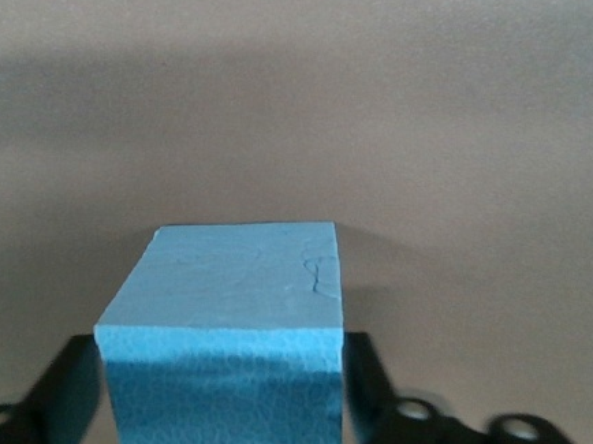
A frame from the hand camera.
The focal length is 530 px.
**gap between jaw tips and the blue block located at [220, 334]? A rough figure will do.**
4 cm in a straight line.

